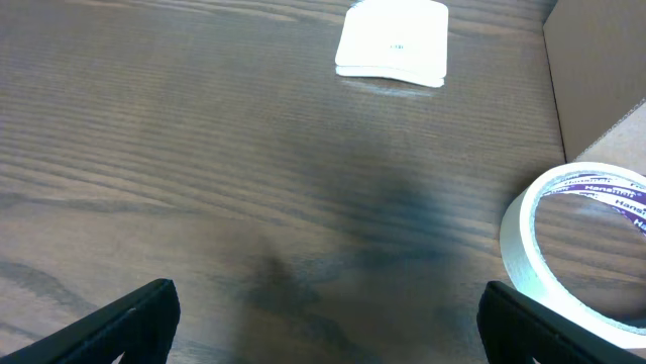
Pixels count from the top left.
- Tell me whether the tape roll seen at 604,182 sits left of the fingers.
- no
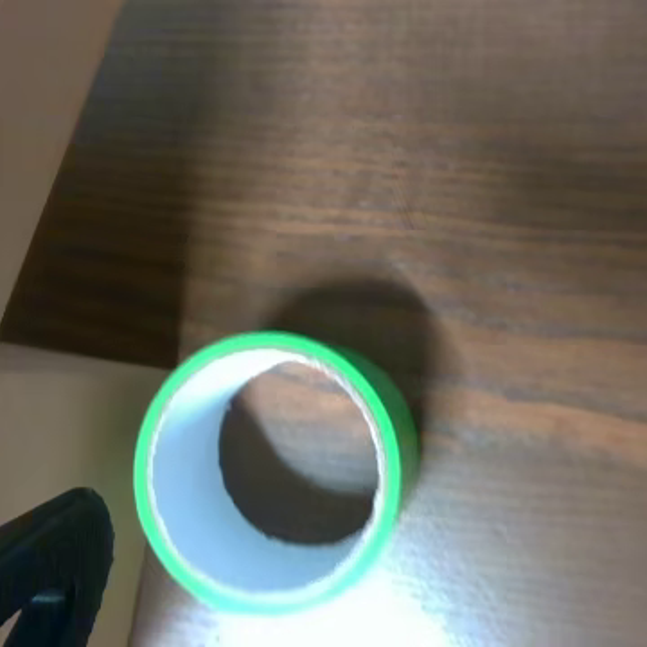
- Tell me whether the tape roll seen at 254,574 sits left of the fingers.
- yes
